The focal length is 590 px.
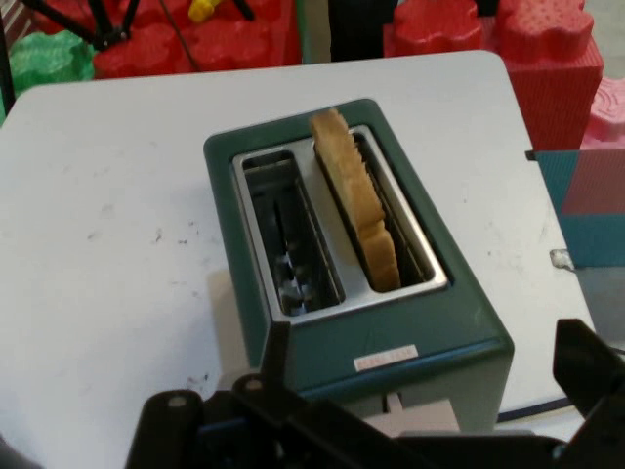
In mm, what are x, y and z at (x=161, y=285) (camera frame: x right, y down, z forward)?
(-136, 47, 532)

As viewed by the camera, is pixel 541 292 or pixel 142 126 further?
pixel 142 126

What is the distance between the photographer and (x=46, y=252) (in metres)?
0.575

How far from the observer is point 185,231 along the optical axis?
1.885 feet

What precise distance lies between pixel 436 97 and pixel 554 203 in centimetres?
48.9

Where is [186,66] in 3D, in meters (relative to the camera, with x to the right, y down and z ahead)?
(-0.195, -0.256, 0.911)

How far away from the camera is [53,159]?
2.195 feet

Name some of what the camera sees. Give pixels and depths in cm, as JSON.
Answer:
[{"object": "toaster", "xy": [293, 194], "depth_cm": 41.7}]

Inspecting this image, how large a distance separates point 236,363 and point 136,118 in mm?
366

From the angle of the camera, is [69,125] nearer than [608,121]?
Yes

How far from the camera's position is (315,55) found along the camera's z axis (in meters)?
1.271

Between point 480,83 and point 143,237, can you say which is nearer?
point 143,237

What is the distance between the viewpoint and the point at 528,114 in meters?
0.905

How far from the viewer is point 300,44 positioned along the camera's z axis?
115.7cm

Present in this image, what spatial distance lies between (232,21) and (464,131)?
47.7 centimetres

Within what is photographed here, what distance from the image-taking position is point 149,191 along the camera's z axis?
2.027 ft

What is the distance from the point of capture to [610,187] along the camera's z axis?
101.6 centimetres

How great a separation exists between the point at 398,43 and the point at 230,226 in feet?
1.961
